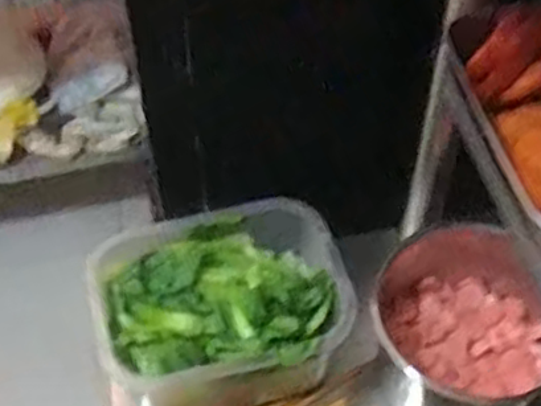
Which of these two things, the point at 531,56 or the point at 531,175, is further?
the point at 531,56

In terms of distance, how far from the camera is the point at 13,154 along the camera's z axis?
1583 mm

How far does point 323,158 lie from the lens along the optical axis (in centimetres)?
98.8

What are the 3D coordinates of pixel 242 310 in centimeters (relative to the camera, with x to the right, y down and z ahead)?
(-2.0, 8.1, 63.6)

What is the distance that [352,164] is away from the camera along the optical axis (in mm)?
1004

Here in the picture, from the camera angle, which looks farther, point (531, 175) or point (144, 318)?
point (144, 318)

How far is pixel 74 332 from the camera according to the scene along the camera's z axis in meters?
1.753

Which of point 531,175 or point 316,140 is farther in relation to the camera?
point 316,140

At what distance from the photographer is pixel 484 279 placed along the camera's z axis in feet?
2.386

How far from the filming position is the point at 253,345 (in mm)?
611

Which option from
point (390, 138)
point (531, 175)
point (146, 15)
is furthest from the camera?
point (390, 138)

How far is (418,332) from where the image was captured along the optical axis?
2.255 feet

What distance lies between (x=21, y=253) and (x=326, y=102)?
982 millimetres

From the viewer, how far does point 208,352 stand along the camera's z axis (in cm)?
62.0

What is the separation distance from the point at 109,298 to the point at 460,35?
0.327 meters

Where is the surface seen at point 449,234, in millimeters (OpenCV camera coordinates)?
(145, 26, 669)

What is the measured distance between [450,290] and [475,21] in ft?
0.825

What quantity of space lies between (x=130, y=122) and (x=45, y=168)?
0.601 ft

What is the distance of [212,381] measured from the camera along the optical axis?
0.604 metres

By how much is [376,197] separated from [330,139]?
122 millimetres

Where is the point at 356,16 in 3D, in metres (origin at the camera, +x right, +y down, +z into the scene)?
(0.087, -0.188, 0.841)

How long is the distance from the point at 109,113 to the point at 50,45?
0.695ft

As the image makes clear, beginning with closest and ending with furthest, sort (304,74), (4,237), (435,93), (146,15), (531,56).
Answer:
(531,56)
(435,93)
(146,15)
(304,74)
(4,237)
